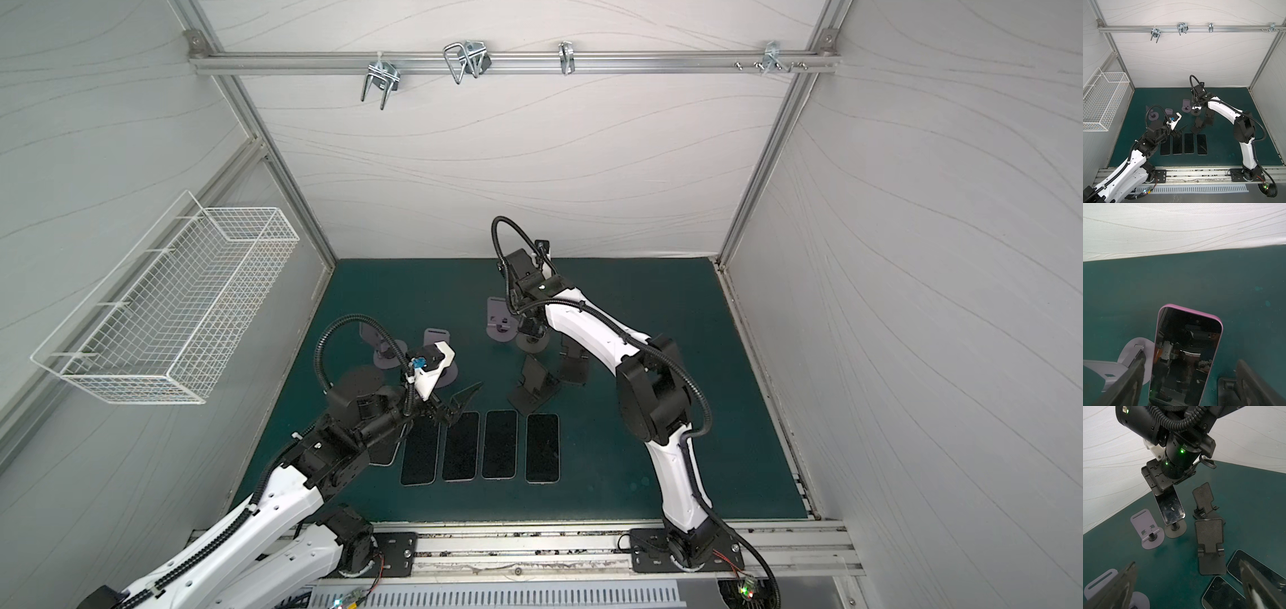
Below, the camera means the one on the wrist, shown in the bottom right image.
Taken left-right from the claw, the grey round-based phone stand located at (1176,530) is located 0.038 m left.
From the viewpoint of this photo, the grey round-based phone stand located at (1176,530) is 0.412 m away.
